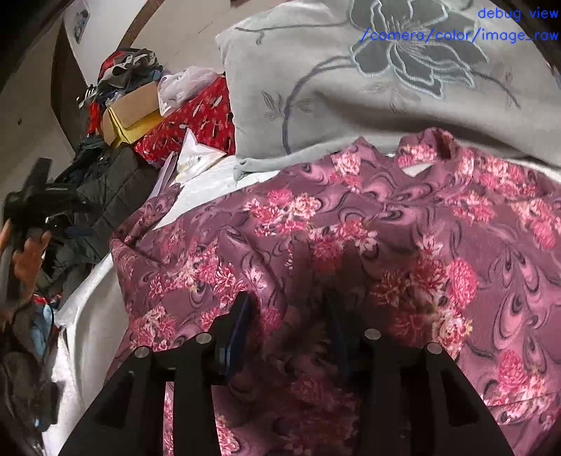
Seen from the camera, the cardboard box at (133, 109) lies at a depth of 56.8 cm.
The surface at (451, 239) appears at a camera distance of 9.4 cm.
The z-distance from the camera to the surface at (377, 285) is 10.2 cm.
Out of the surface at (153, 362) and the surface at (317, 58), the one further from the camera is the surface at (317, 58).
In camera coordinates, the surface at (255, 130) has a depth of 25.9 cm.
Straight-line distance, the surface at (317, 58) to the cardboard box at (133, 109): 79.5 cm.
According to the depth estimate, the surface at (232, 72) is 22.9 cm from the camera.
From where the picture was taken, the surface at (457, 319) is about 7.2 cm away.
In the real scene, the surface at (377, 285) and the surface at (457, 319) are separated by 4.7 cm, point to point.
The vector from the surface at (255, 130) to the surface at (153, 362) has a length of 27.6 cm.
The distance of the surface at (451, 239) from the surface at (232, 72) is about 31.5 cm.
